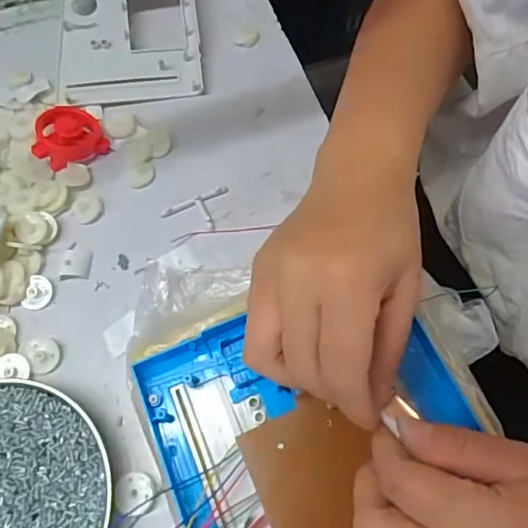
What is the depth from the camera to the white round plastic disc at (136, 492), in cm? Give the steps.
Opposite edges: (136, 472), (136, 518)
Real span parallel to the image plane: about 2.7 cm
Span in the image = 518 - 472 = 46 px
Focal length: about 520 px
Depth = focal length * real span / span in the image = 520 * 2.7 / 46 = 30.5 cm
